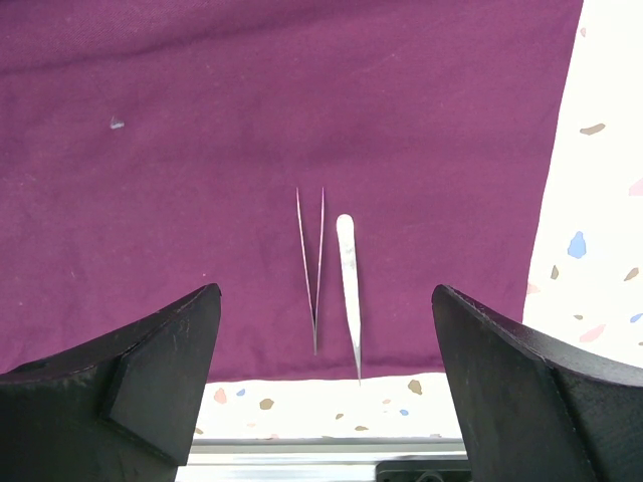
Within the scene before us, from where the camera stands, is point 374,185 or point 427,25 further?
point 374,185

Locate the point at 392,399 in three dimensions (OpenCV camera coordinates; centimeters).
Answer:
(5.3, 12.8, 33.2)

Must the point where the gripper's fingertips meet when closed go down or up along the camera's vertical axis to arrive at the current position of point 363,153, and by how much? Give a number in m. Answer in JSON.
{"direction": "up", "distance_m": 0.074}

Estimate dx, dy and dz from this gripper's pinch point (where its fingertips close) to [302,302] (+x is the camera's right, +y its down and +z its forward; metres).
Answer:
(-0.018, 0.022, 0.134)

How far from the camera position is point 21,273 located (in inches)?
10.85

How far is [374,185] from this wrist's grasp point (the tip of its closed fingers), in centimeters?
11.3

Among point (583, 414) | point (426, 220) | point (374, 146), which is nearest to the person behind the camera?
point (583, 414)

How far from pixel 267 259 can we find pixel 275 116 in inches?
3.69

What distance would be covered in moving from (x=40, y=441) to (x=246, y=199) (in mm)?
199

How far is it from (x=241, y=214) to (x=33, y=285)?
6.52 inches

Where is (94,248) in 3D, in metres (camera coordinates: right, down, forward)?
(-0.159, 0.001, 0.265)

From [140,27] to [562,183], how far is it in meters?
0.255

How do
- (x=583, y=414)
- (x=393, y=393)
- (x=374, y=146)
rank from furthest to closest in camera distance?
(x=393, y=393) > (x=374, y=146) > (x=583, y=414)

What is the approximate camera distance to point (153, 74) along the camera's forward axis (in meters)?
0.213

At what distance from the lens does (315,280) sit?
0.274m

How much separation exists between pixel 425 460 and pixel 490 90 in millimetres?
323

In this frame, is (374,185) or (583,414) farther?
(374,185)

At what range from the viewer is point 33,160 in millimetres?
235

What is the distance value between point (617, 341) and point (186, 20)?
363mm

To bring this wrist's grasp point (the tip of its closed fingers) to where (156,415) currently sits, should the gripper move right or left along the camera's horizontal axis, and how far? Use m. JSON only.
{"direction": "left", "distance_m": 0.040}

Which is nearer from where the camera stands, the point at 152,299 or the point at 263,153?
the point at 263,153

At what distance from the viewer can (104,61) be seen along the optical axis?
20.9cm

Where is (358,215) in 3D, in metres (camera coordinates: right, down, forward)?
(0.018, -0.020, 0.253)

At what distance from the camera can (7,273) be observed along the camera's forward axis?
0.905 ft

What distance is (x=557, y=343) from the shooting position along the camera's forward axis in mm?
91

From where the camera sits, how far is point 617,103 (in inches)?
8.68

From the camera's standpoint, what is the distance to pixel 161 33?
7.88 inches
